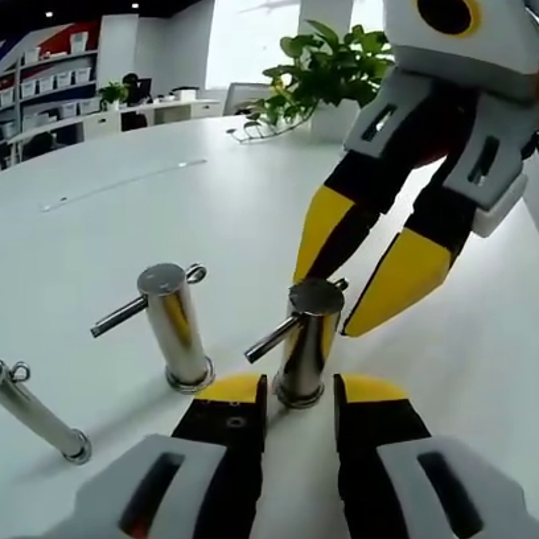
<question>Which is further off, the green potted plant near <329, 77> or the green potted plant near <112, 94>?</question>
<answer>the green potted plant near <112, 94></answer>
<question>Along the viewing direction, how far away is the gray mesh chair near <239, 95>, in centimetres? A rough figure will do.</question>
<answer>roughly 187 cm</answer>
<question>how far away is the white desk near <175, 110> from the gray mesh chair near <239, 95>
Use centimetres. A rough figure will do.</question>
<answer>roughly 159 cm</answer>
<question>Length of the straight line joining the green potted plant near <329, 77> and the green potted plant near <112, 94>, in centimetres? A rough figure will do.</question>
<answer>roughly 304 cm</answer>
